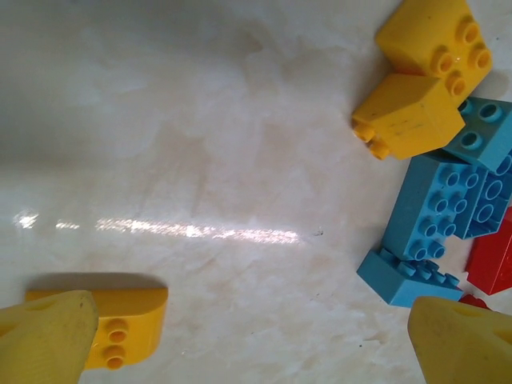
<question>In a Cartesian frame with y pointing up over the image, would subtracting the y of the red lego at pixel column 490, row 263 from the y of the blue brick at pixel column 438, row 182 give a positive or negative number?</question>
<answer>positive</answer>
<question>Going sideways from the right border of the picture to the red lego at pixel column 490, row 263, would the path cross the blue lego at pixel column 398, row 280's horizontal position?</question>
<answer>no</answer>
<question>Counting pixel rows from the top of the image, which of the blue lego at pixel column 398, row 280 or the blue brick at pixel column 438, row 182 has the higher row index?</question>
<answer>the blue lego</answer>
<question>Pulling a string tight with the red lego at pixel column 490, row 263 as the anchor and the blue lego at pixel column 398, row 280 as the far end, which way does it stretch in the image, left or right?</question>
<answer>left</answer>
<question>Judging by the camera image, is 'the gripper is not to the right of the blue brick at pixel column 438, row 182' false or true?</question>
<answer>true</answer>
